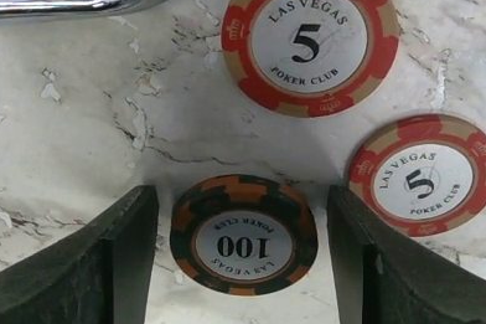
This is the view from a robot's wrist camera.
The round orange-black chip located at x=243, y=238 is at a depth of 0.148 m.
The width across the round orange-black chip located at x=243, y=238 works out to 0.040 m.
